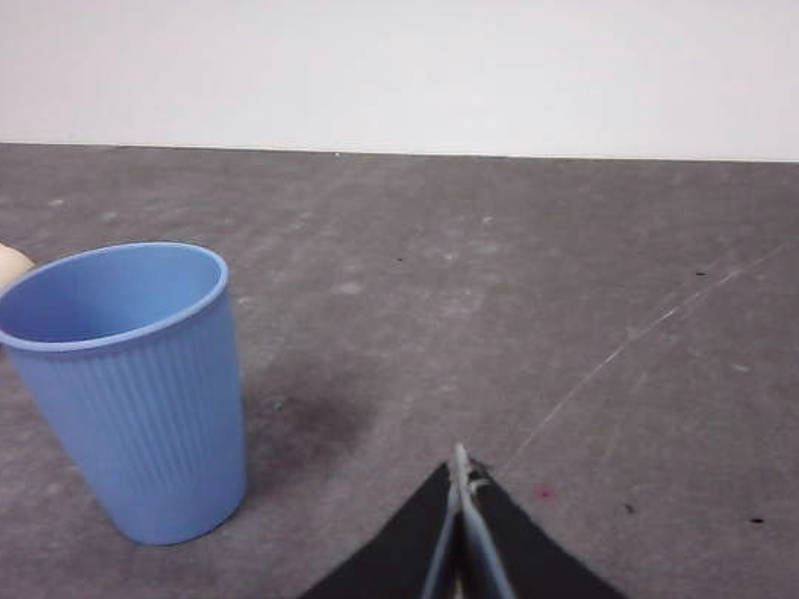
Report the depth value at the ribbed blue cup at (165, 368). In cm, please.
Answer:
That's 23.0 centimetres.
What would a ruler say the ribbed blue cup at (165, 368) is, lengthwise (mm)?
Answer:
Estimated 122 millimetres.
